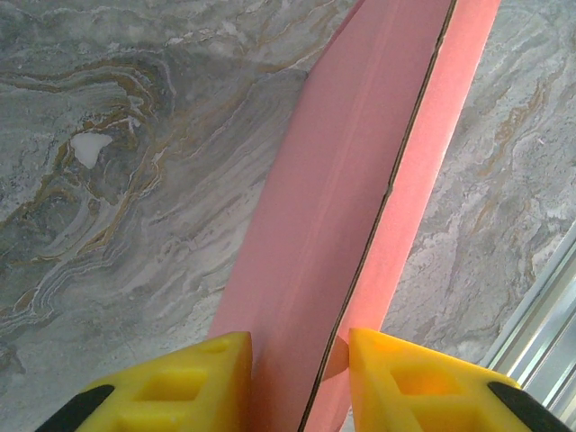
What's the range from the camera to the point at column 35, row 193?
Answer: Somewhere near 7.7 inches.
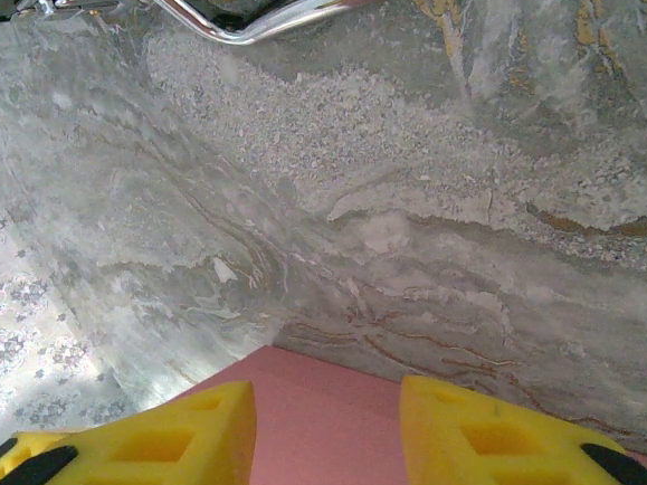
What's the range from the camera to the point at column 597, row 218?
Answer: Somewhere near 4.4 inches.
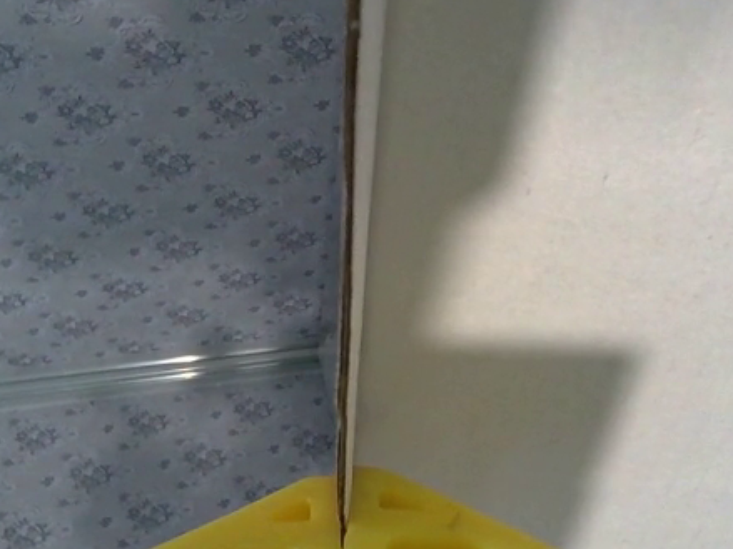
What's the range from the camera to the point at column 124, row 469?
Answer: Somewhere near 29.5 inches.
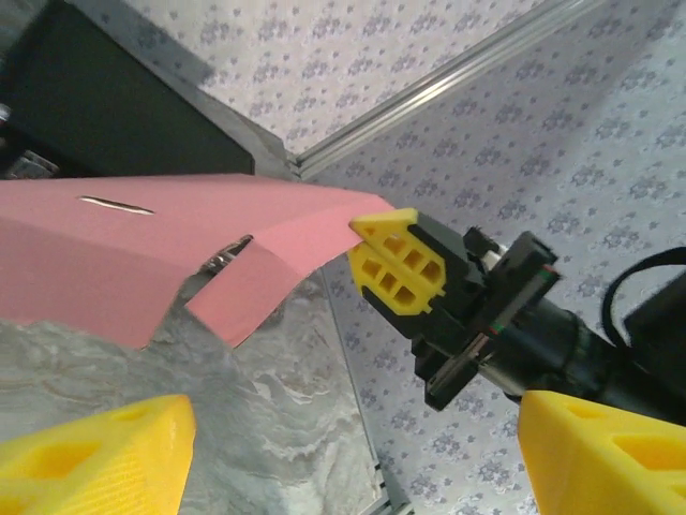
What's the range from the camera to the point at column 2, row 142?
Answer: Somewhere near 13.6 inches.
